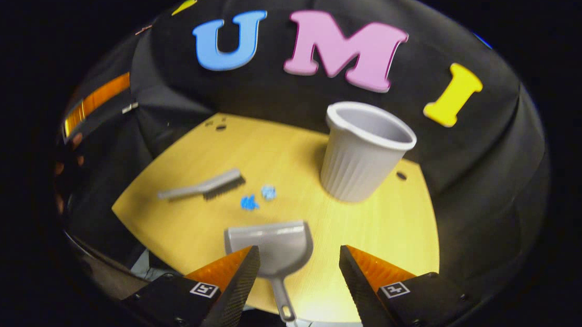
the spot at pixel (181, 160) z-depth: 55.6 cm
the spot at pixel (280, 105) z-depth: 64.7 cm
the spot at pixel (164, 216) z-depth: 36.2 cm
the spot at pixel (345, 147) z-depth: 34.5 cm
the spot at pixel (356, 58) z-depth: 37.6 cm
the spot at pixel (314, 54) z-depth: 42.1 cm
